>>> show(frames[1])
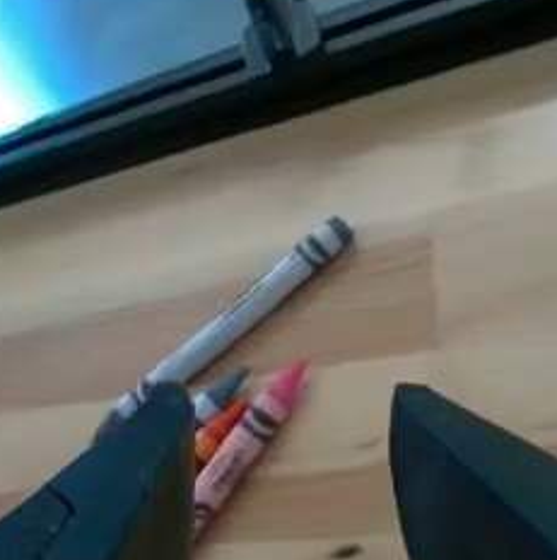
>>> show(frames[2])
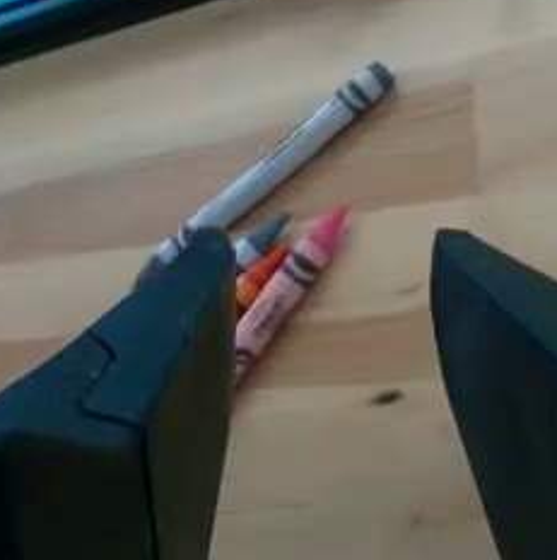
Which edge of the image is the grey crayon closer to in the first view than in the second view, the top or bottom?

bottom

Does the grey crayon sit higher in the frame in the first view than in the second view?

no

